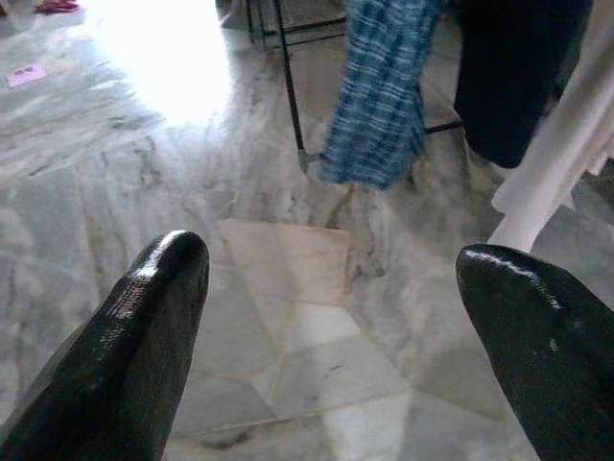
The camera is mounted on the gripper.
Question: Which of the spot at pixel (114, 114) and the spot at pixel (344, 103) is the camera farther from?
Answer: the spot at pixel (114, 114)

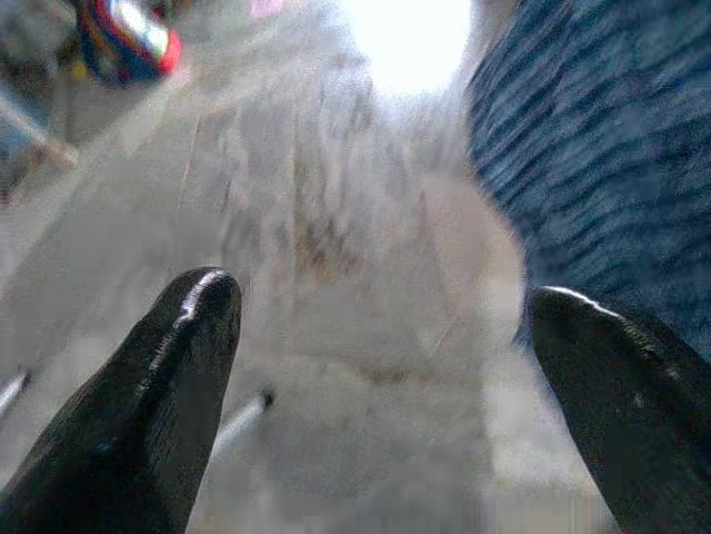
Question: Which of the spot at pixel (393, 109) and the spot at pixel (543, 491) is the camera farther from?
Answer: the spot at pixel (393, 109)

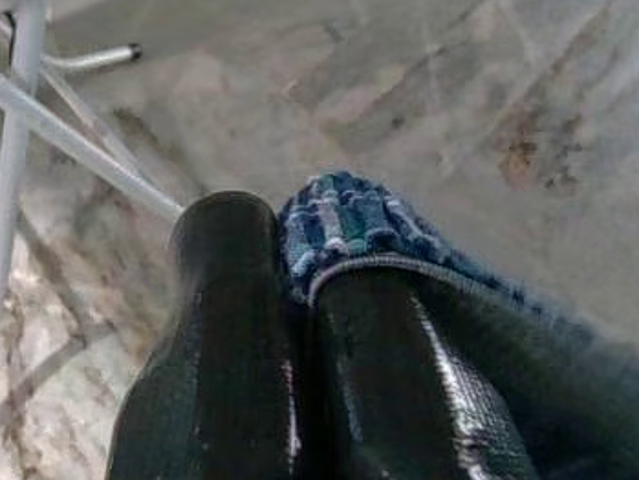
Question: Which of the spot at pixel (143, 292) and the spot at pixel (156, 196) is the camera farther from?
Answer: the spot at pixel (143, 292)

